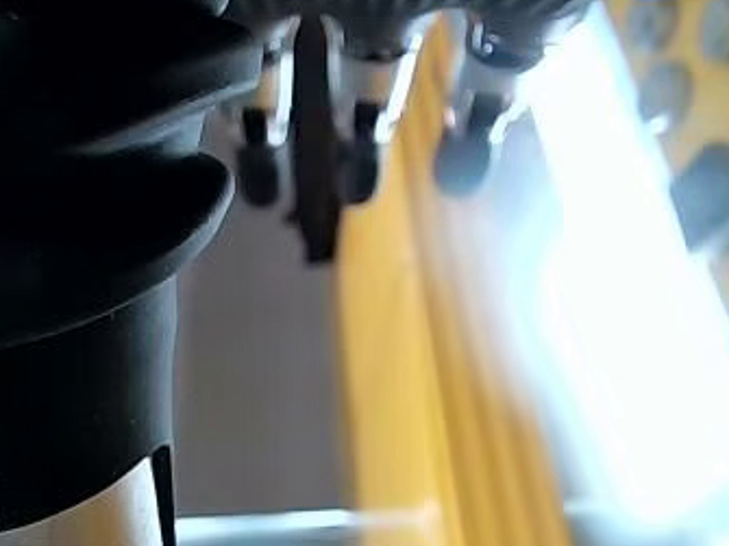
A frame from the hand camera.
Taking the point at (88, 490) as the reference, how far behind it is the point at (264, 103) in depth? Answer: 3.1 inches
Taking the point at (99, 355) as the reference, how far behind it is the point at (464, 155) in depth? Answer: 4.1 inches
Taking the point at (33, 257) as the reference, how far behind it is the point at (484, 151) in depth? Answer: 4.5 inches
